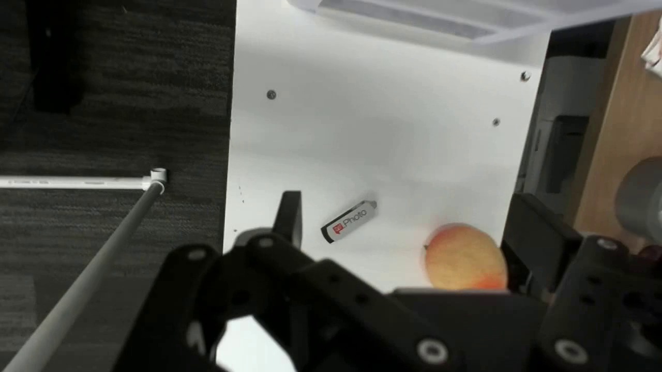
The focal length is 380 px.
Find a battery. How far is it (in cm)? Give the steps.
Pixel: (362, 212)
Edges: (324, 237), (376, 203)
Apparent size = √((376 - 324)² + (237 - 203)²) = 62 px
Real size ≈ 6.1 cm
Distance from the camera = focal length × real size / apparent size = 380 × 6.1 / 62 = 37.4 cm
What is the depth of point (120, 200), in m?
1.078
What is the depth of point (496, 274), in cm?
34.0
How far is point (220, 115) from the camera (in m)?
1.076
